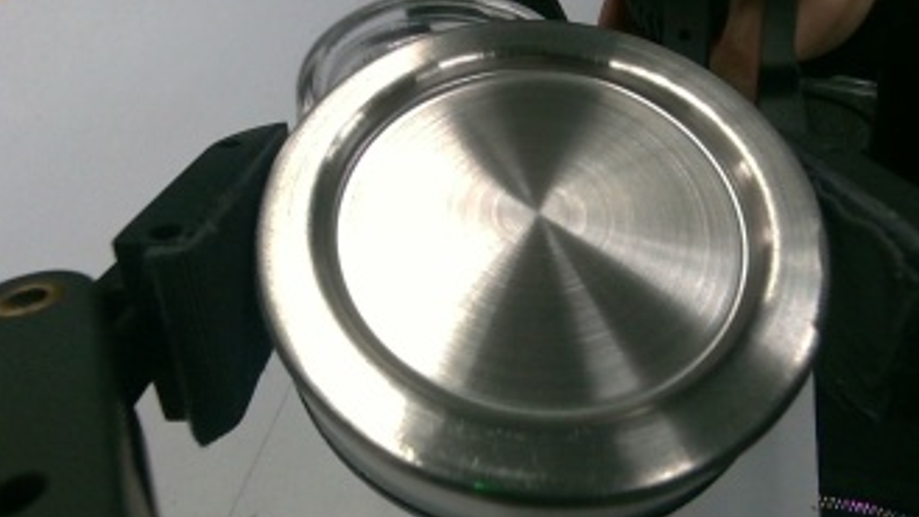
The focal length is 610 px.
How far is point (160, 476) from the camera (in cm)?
21.8
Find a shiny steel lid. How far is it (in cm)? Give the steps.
Pixel: (540, 236)
Opposite edges: (261, 261), (822, 261)
Size in the image = 822 − 261 = 561 px
Physical size ≈ 7.2 cm
Distance from the camera = focal length × physical size ÷ size in the image = 610 × 7.2 ÷ 561 = 7.8 cm
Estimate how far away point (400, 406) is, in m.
0.067
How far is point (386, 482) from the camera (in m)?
0.070
